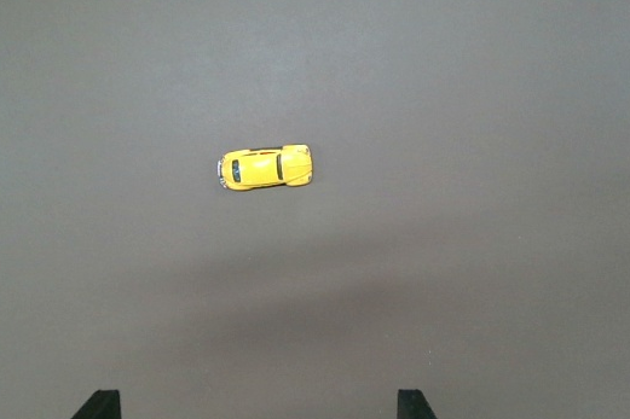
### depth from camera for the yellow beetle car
It's 534 millimetres away.

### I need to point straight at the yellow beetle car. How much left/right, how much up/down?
Approximately 42 millimetres left and 87 millimetres up.

